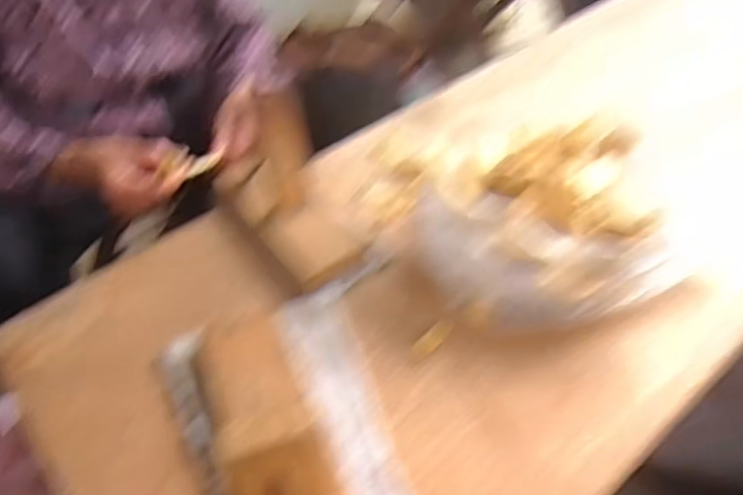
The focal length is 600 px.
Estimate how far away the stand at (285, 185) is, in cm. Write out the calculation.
Endpoints: (253, 106), (337, 278)
Actual size ~ 16.1 cm
Size in pixels = sqrt((337 - 253)**2 + (278 - 106)**2) = 191 px
Depth = focal length * actual size / size in pixels = 600 * 16.1 / 191 = 50.6 cm
